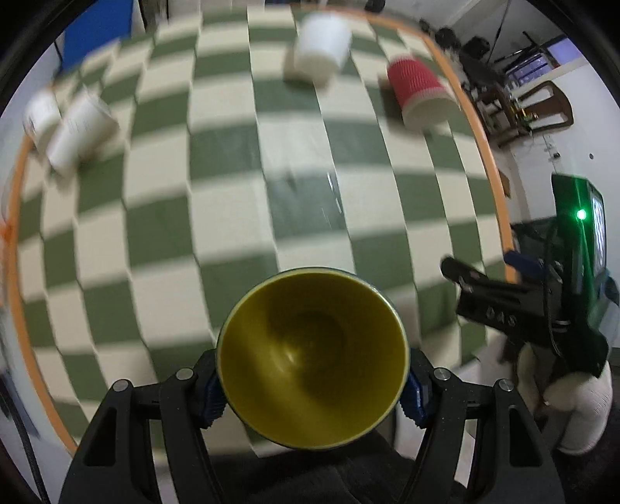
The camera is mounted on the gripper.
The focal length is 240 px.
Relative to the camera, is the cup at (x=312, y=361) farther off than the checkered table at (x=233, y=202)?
no
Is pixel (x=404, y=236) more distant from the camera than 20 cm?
yes
